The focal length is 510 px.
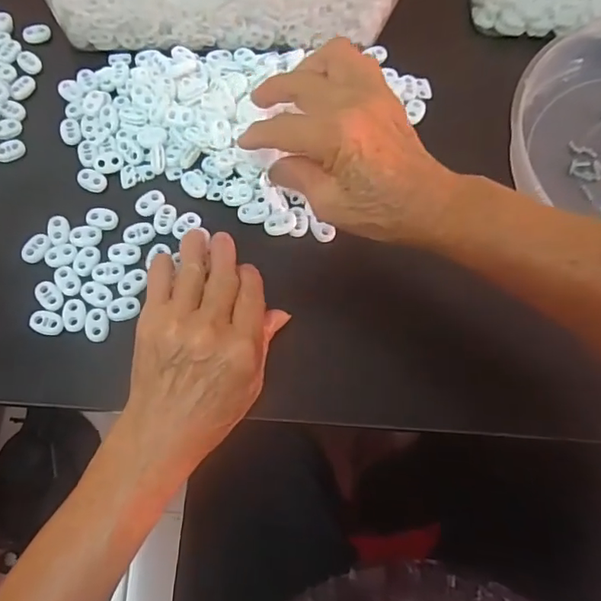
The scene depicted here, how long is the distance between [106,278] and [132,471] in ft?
0.43

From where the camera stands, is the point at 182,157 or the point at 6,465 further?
the point at 6,465

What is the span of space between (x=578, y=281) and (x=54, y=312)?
0.30 metres

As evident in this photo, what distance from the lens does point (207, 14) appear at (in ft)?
1.25

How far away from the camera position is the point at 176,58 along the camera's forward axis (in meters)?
0.40

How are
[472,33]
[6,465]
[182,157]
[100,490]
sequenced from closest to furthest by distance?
[100,490] < [182,157] < [472,33] < [6,465]

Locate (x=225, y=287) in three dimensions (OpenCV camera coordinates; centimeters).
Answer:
(-4.7, -0.8, 30.0)

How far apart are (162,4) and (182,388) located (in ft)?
0.94

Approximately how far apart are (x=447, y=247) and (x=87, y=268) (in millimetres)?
227

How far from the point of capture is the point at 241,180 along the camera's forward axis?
362 mm

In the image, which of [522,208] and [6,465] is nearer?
[522,208]

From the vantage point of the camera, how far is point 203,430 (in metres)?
0.28

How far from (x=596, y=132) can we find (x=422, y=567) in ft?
1.19

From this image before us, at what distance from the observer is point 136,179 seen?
0.36 meters

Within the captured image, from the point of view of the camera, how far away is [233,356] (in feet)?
0.89

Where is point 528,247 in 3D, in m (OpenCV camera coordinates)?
(0.107, -0.026, 0.270)

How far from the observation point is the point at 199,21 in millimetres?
386

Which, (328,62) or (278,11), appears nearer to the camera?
(328,62)

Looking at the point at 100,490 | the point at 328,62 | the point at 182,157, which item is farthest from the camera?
the point at 182,157

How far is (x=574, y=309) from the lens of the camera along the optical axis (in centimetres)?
27.3

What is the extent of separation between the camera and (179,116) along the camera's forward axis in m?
0.37

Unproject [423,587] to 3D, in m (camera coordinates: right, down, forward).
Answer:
(0.085, 0.210, 0.385)

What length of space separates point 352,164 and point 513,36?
10.81 inches
